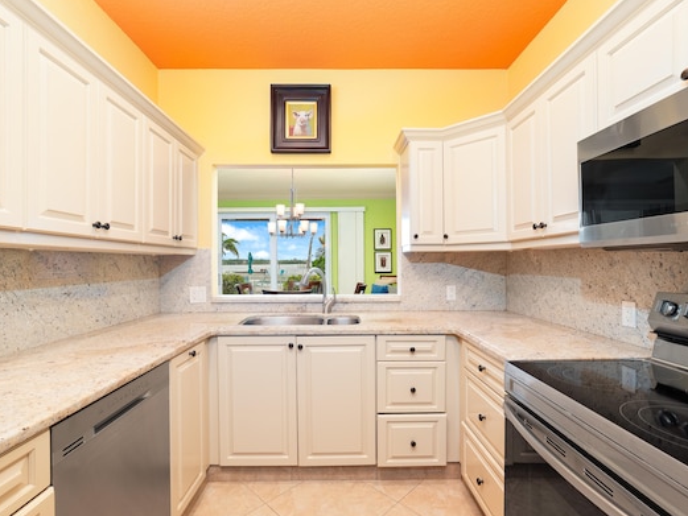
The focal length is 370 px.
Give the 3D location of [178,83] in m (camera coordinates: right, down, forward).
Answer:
(-1.21, -1.27, 2.69)

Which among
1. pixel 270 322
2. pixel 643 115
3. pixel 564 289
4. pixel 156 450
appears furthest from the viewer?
pixel 270 322

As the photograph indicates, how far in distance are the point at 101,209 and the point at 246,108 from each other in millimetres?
1461

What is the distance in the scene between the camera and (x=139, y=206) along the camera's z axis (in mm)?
1863

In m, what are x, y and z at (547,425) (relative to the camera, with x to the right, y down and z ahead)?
(0.61, 0.51, 1.11)

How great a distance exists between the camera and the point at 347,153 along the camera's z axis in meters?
2.70

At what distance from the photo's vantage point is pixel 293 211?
11.1ft

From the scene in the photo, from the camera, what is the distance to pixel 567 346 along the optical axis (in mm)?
1575

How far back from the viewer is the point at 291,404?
6.83ft

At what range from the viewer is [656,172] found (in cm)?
104

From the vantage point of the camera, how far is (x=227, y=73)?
2.68m

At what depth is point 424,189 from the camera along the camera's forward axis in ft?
7.72

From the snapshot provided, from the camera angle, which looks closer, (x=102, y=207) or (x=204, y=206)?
(x=102, y=207)

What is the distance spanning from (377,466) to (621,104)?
2076mm

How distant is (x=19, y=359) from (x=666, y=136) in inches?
88.5

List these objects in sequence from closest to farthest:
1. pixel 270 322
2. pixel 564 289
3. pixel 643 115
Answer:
pixel 643 115, pixel 564 289, pixel 270 322

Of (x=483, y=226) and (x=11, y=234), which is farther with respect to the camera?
(x=483, y=226)

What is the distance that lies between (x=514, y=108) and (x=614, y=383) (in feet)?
4.91

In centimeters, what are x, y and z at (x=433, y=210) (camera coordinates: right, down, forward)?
(57, -30, 236)

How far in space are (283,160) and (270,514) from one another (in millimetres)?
2188

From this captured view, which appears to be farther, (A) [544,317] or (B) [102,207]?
(A) [544,317]

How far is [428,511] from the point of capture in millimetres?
1870

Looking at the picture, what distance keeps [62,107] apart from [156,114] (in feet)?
2.27
